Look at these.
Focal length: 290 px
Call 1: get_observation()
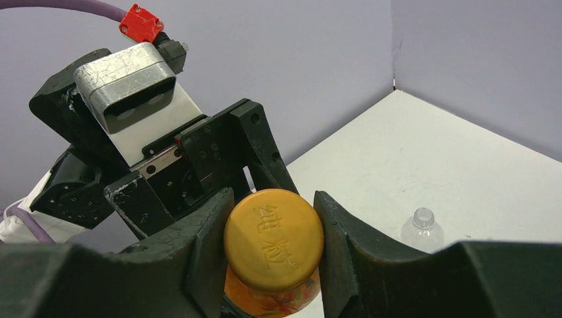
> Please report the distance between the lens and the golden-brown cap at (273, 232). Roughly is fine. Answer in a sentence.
The depth at the golden-brown cap at (273, 232) is 0.11 m.
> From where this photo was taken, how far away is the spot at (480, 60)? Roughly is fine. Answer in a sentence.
The z-distance from the camera to the spot at (480, 60) is 0.65 m.
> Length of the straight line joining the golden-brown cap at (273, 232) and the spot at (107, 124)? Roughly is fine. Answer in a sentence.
Going straight from the golden-brown cap at (273, 232) to the spot at (107, 124) covers 0.11 m.
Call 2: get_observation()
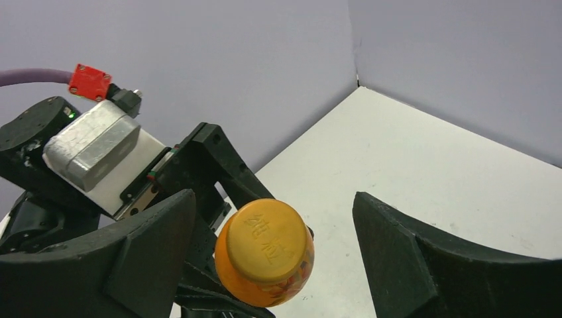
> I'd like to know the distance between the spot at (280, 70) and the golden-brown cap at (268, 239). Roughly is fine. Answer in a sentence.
From the spot at (280, 70) to the golden-brown cap at (268, 239) it is 0.67 m.
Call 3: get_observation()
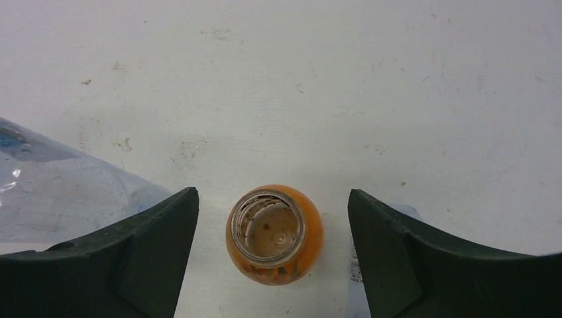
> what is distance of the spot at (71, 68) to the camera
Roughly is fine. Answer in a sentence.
Looking through the camera, the spot at (71, 68) is about 0.33 m away.
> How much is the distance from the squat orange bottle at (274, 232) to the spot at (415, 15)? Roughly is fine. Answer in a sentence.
From the squat orange bottle at (274, 232) to the spot at (415, 15) it is 0.30 m.
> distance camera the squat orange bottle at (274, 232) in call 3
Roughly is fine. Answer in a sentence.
The camera is separated from the squat orange bottle at (274, 232) in call 3 by 0.15 m.
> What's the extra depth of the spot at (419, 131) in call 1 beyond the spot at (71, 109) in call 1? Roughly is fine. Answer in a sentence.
The depth offset of the spot at (419, 131) in call 1 relative to the spot at (71, 109) in call 1 is 0.59 m.
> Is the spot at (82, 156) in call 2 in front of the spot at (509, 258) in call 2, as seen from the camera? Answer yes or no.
No
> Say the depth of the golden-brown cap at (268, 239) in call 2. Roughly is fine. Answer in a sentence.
The distance from the camera to the golden-brown cap at (268, 239) in call 2 is 0.14 m.
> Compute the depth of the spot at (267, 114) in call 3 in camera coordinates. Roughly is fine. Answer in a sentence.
Along the camera's viewing axis, the spot at (267, 114) in call 3 is 0.29 m out.
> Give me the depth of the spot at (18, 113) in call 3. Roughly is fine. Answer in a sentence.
The range from the camera to the spot at (18, 113) in call 3 is 0.31 m.
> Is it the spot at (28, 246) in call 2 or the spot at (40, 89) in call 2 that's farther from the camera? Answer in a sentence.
Between the spot at (40, 89) in call 2 and the spot at (28, 246) in call 2, the one that lies farther from the camera is the spot at (40, 89) in call 2.
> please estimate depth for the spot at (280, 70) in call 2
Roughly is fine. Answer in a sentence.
In camera coordinates, the spot at (280, 70) in call 2 has a depth of 0.75 m.
